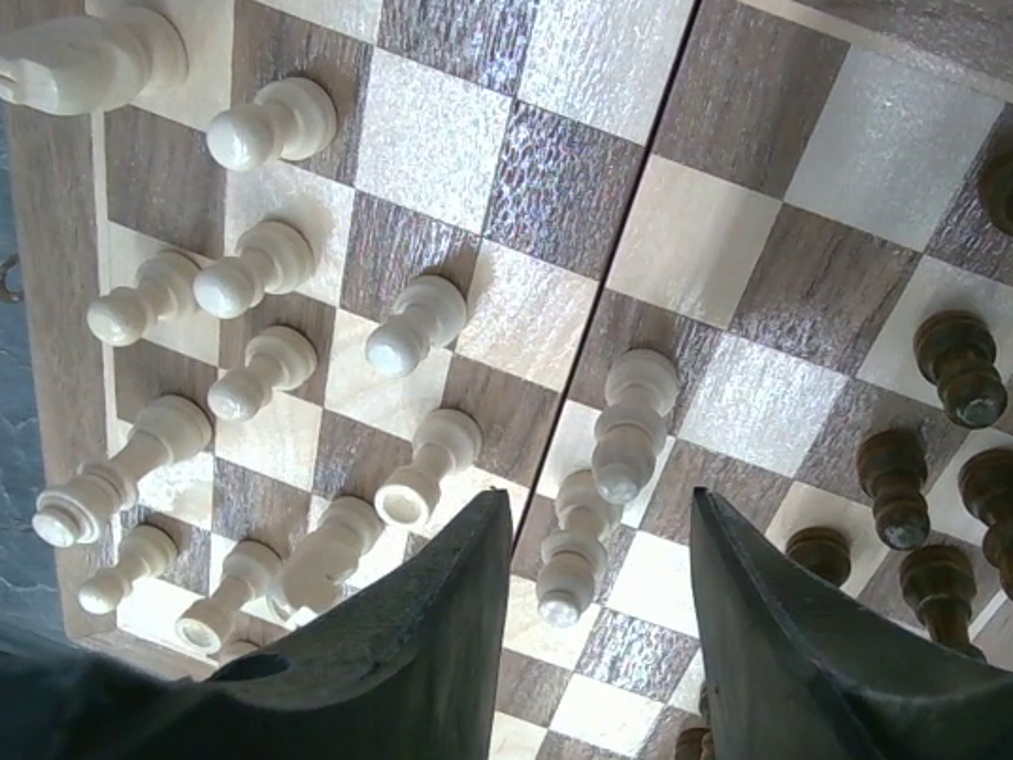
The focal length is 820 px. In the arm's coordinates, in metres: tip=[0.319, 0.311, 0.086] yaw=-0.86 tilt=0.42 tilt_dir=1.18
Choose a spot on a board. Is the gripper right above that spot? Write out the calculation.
Board: pixel (664, 146)
Spot straight below the gripper: (604, 492)
Error right in the picture: about 0.005 m
Error up in the picture: about 0.055 m
Picture right, in the arm's axes = (cos(yaw), sin(yaw)) = (cos(-0.86), sin(-0.86)) = (0.652, -0.758)
Picture up, in the arm's axes = (-sin(yaw), cos(yaw)) = (0.758, 0.652)
Move = error right * picture right + error up * picture up = 0.005 * (0.652, -0.758) + 0.055 * (0.758, 0.652) = (0.045, 0.032) m
New position = tip + move = (0.319, 0.311) + (0.045, 0.032) = (0.364, 0.343) m
Length of the move = sqrt(0.045^2 + 0.032^2) = 0.055 m
Lined up (within 0.02 m)? 0.055 >= 0.02, so no
